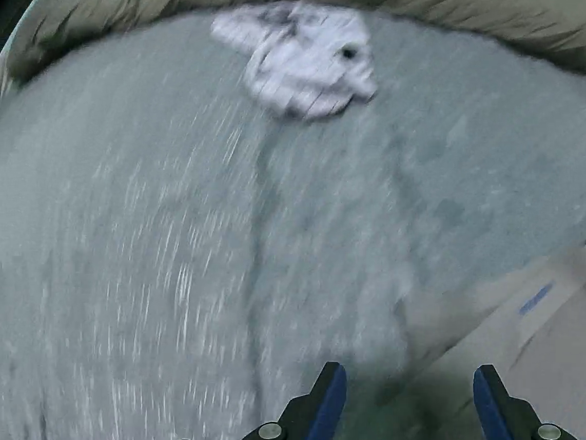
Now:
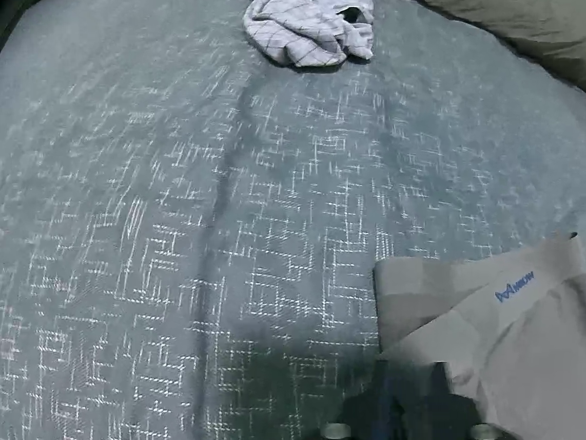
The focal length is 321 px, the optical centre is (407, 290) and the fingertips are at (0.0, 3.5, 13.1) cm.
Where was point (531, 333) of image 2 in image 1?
[553, 342]
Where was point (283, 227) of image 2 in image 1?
[316, 275]
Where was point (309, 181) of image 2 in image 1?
[333, 229]
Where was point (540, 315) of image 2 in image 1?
[560, 324]
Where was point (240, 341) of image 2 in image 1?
[290, 377]
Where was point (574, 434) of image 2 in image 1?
out of view
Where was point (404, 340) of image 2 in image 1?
[432, 364]
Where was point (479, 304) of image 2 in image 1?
[500, 321]
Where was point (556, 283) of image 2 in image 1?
[575, 290]
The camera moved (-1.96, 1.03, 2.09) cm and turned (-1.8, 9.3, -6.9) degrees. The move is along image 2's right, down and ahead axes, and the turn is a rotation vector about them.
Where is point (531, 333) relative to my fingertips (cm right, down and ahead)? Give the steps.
Match in image 1: (553, 342)
Lens distortion: too large to triangulate
Depth: about 21.2 cm
Right of the camera: about 8.7 cm
Down from the camera: about 3.0 cm
From the fingertips = (right, down, depth) - fingertips = (8.7, 3.0, 21.2) - (0.0, 3.5, 13.1) = (8.7, -0.5, 8.1) cm
Between the fingers? no
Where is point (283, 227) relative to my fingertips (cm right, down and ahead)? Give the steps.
Match in image 1: (316, 275)
Lens distortion: too large to triangulate
Depth: about 16.5 cm
Right of the camera: about -6.8 cm
Down from the camera: about -3.5 cm
From the fingertips = (right, down, depth) - fingertips = (-6.8, -3.5, 16.5) - (0.0, 3.5, 13.1) = (-6.8, -7.0, 3.4) cm
Between the fingers? no
